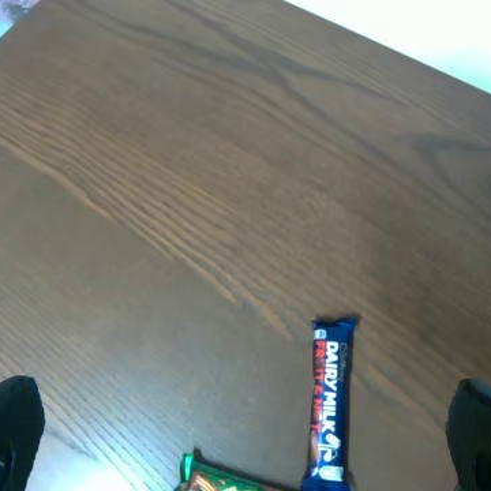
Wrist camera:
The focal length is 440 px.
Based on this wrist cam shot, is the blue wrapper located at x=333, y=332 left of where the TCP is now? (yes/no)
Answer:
No
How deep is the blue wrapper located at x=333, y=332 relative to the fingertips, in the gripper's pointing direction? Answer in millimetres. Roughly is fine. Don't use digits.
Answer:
Two hundred forty-five millimetres
